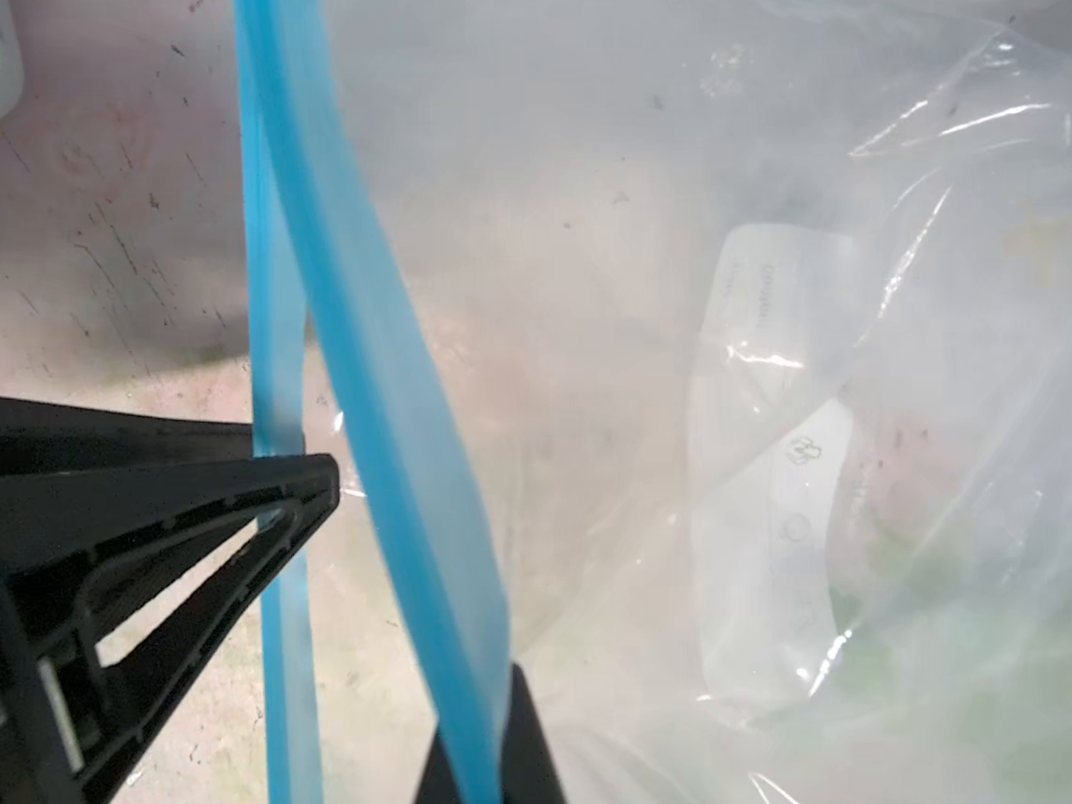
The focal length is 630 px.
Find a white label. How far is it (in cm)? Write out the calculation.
Pixel: (759, 475)
Edges: (770, 225), (770, 703)
Size in pixels = 703 - 225 = 478 px
Actual size ≈ 16.4 cm
Distance from the camera = focal length · actual size / size in pixels = 630 · 16.4 / 478 = 21.6 cm
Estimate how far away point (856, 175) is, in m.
0.219
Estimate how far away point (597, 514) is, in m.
0.229
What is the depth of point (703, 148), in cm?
21.8
